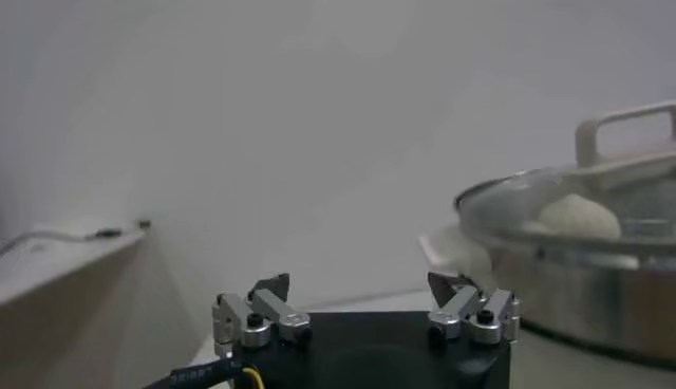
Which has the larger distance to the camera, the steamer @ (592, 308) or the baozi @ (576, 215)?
baozi
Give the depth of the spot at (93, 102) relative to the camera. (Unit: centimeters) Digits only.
59.7
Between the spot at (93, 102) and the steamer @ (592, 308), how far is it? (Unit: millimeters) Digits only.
737
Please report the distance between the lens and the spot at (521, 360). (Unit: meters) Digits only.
0.256
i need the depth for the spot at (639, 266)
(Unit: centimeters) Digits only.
18.2
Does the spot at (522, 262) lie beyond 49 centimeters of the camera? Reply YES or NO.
NO.
